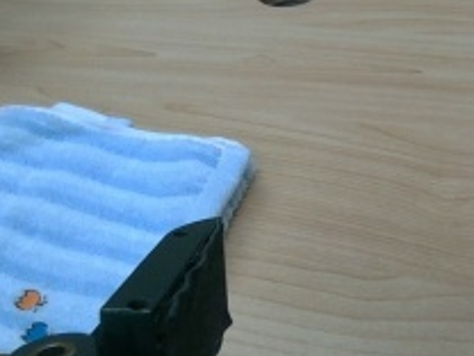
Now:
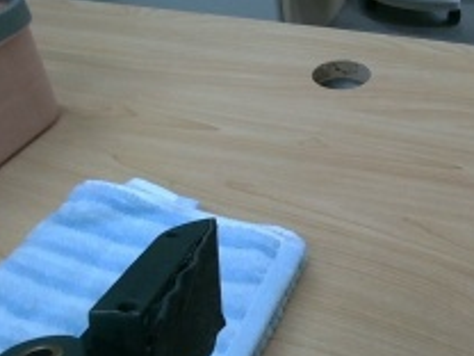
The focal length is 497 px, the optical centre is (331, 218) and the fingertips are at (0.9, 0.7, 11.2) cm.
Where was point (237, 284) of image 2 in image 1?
[173, 197]
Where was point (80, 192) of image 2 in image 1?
out of view
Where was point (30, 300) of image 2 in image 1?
out of view
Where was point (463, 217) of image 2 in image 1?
[426, 118]
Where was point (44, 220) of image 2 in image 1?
out of view
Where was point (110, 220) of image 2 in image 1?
[29, 145]
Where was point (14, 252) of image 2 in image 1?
out of view
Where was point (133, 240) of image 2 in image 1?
[56, 164]
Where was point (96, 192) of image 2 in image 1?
[11, 117]
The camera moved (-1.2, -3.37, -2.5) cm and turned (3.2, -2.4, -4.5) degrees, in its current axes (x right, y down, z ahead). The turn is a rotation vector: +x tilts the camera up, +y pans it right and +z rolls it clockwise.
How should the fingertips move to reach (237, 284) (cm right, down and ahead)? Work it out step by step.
Match in image 1: (173, 197)
Lens distortion: small
Without the rotation = (173, 197) rotated by (-3.2, 2.4, 4.5) degrees = (197, 213)
Parallax in y = 213 − 284 = -71 px
Pixels from centre = 213 − 218 = -5 px
Depth = (focal length × move down − pixels from centre × move ahead) ÷ parallax = (497 × (-3.37) − (-5) × (-2.5)) ÷ (-71) = (-1674.89 − 12.5) ÷ (-71) = -1687.39 ÷ (-71) = 23.8 cm
Right of the camera = (x − centre x) × depth ÷ focal length = (237 − 331) × 23.8 ÷ 497 = -4.5 cm
Down from the camera = (y − centre y) × depth ÷ focal length = (284 − 218) × 23.8 ÷ 497 = 3.2 cm
Offset = (right, down, depth) − fingertips = (-4.5, 3.2, 23.8) − (0.9, 0.7, 11.2) = (-5.4, 2.5, 12.6) cm
Between the fingers? no
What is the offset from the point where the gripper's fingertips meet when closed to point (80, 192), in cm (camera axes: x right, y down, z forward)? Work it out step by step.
Match in image 1: out of view, so can't triangulate
Estimated depth ≈ 28.0 cm
Right of the camera = (x − centre x) × depth ÷ focal length = (80 − 331) × 28.0 ÷ 497 = -14.1 cm
Down from the camera = (y − centre y) × depth ÷ focal length = (192 − 218) × 28.0 ÷ 497 = -1.5 cm
Offset = (right, down, depth) − fingertips = (-14.1, -1.5, 28.0) − (0.9, 0.7, 11.2) = (-15.0, -2.2, 16.8) cm
Between the fingers? no
